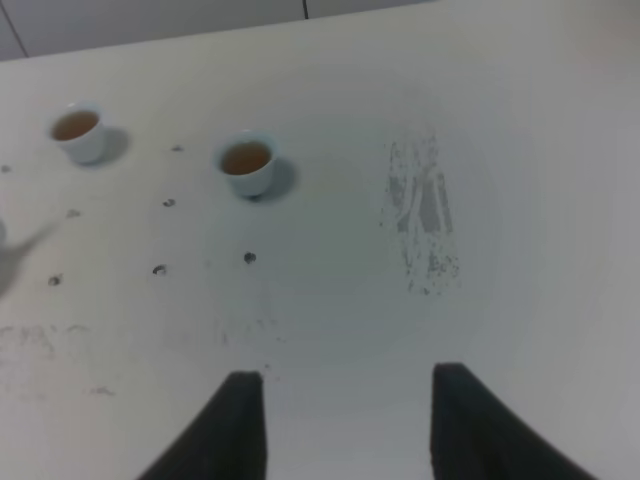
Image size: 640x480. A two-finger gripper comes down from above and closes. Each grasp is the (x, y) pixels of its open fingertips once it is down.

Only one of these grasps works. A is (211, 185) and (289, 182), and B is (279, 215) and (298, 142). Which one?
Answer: A

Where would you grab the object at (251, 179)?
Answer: [[208, 189], [294, 165]]

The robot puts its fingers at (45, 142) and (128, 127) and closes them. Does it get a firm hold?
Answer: Yes

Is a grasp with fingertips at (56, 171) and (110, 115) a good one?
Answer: Yes

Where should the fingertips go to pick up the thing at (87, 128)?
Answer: [[46, 159], [122, 125]]

